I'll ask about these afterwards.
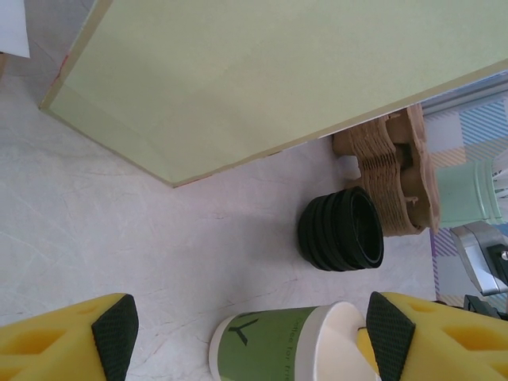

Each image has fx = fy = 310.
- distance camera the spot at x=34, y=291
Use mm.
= 186
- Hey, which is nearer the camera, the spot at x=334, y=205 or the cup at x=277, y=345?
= cup at x=277, y=345
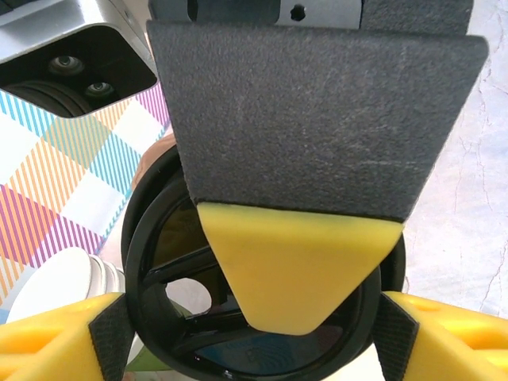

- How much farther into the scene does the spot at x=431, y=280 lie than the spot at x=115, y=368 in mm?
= 196
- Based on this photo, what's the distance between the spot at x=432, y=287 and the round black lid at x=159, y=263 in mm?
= 270
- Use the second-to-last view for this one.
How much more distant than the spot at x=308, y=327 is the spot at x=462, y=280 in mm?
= 500
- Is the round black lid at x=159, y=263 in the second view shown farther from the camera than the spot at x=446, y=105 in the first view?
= No.
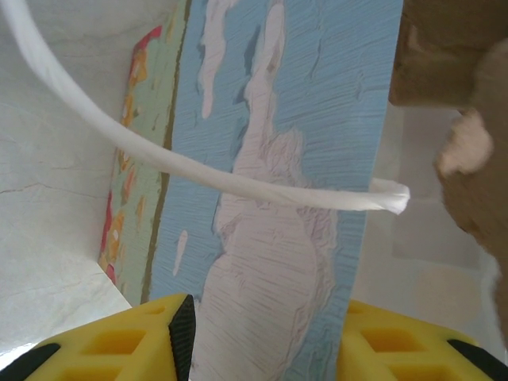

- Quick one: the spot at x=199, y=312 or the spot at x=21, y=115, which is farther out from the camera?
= spot at x=21, y=115
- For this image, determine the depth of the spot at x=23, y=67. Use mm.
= 250
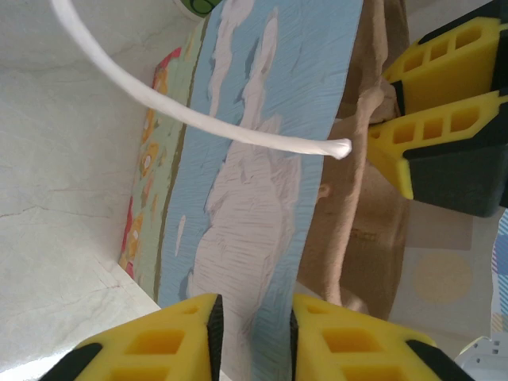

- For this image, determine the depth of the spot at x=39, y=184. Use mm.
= 267
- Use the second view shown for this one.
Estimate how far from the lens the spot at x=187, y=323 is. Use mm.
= 102
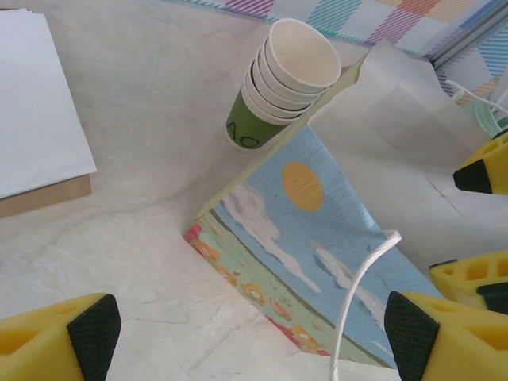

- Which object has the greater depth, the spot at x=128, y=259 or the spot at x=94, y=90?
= spot at x=94, y=90
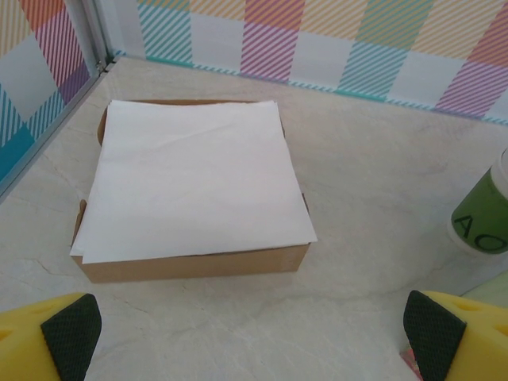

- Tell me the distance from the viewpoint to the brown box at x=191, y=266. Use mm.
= 281
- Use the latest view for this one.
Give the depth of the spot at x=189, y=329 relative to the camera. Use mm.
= 279
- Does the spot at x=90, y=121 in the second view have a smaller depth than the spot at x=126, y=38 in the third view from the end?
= No.
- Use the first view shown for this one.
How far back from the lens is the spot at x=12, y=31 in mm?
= 144
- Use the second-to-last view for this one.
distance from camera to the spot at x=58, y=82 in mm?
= 320
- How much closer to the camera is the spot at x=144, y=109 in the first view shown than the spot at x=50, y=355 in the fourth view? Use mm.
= 90
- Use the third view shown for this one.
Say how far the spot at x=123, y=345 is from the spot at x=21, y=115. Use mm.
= 256
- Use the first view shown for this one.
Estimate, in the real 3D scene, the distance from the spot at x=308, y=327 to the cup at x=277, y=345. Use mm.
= 26
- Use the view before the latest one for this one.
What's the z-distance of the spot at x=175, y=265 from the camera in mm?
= 363
